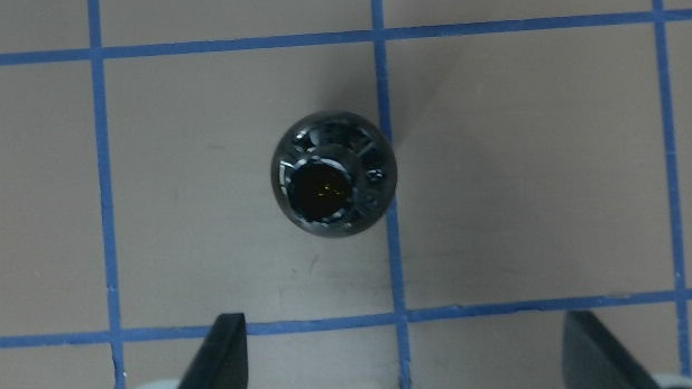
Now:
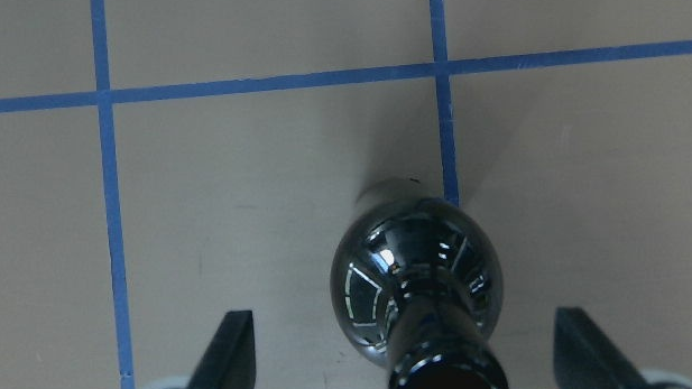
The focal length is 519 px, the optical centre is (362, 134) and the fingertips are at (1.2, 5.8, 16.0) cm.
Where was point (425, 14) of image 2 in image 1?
out of view
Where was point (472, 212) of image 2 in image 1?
[402, 154]
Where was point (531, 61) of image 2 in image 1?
[451, 30]
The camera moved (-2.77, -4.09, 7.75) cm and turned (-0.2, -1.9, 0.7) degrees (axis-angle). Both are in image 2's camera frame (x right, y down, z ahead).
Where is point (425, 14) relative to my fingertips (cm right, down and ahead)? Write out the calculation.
Same point in image 1: out of view, so can't triangulate
Depth: about 36.4 cm
Right of the camera = (x - centre x) * depth / focal length = (425 - 362) * 36.4 / 519 = 4.4 cm
Down from the camera = (y - centre y) * depth / focal length = (14 - 134) * 36.4 / 519 = -8.4 cm
From the fingertips = (right, down, depth) - fingertips = (4.4, -8.4, 36.4) - (1.2, 5.8, 16.0) = (3.2, -14.2, 20.4) cm
Between the fingers? no
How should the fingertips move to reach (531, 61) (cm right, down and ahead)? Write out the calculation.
Same point in image 1: (451, 30)
Lens distortion: small
Corrected for the turn = (451, 30) rotated by (0.2, 1.9, -0.7) degrees = (468, 26)
Shift in x = 468 - 531 = -63 px
Pixels from centre = 468 - 362 = 106 px
Depth = (focal length * move right - pixels from centre * move ahead) / shift = (519 * (-2.77) - 106 * 7.75) / (-63) = (-1437.63 - 821.5) / (-63) = -2259.13 / (-63) = 35.9 cm
Right of the camera = (x - centre x) * depth / focal length = (531 - 362) * 35.9 / 519 = 11.7 cm
Down from the camera = (y - centre y) * depth / focal length = (61 - 134) * 35.9 / 519 = -5.0 cm
From the fingertips = (right, down, depth) - fingertips = (11.7, -5.0, 35.9) - (1.2, 5.8, 16.0) = (10.5, -10.8, 19.9) cm
Between the fingers? no
